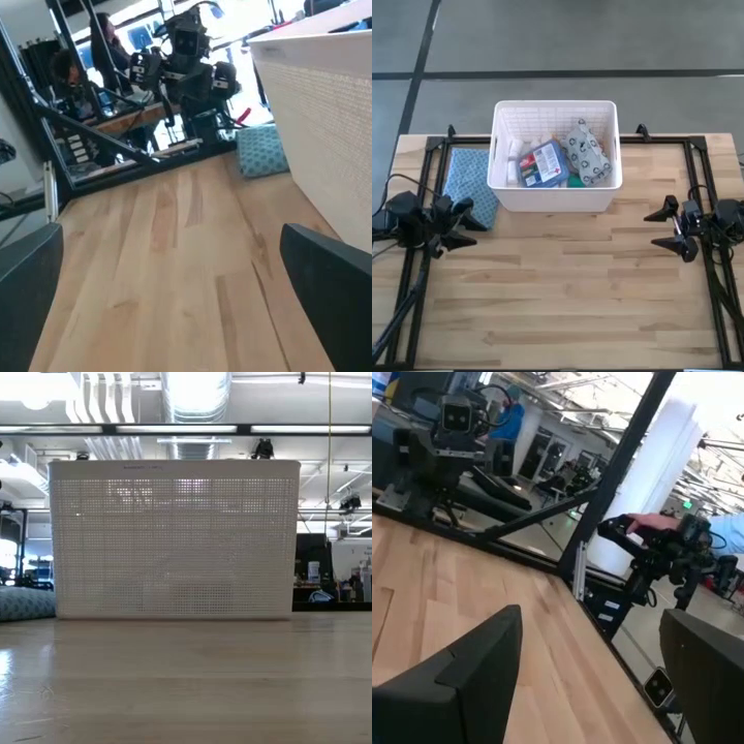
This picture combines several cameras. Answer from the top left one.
Prompt: Estimate how far the point at 327,293 lies from the point at 113,297 in the physical scene. Tell me briefly.
Response: Straight line: 362 millimeters.

Prompt: Is the point at 133,291 nearer than 900 millimeters to the camera or not?
Response: Yep.

Prompt: How far is the point at 113,297 from where the picture was taken? Tell me briefly.
Response: It's roughly 410 millimeters from the lens.

Prompt: Work out how far the point at 166,64 is from the camera's viewpoint. Tell me briefly.
Response: Roughly 569 millimeters.

Prompt: What is the distance between the camera and the point at 261,188? Tell me briefly.
Response: I'd say 542 millimeters.

Prompt: How much distance separates the camera from the point at 161,335? Tell me briefly.
Response: About 340 millimeters.

Prompt: I need to know which of the point at 166,281 and the point at 327,293 is farther from the camera. Tell me briefly.
Response: Farther: the point at 166,281

